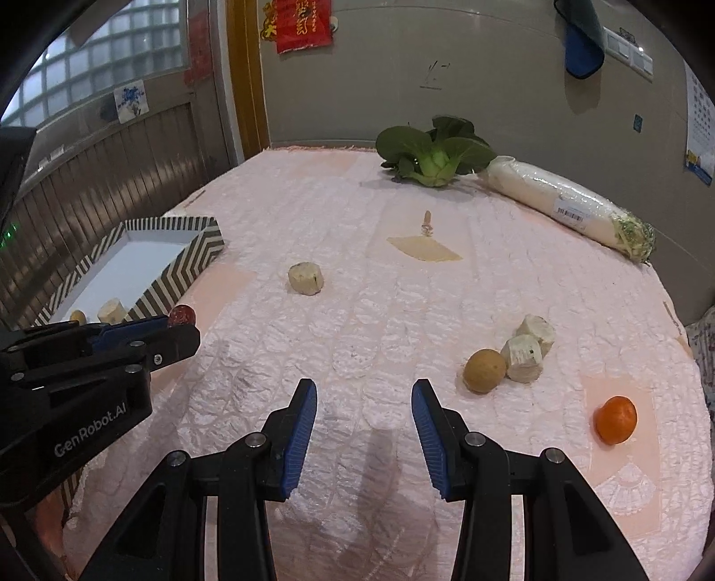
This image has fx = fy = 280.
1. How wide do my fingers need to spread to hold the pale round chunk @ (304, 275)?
Roughly 2.6cm.
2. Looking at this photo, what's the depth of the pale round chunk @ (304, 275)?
Roughly 21.3cm.
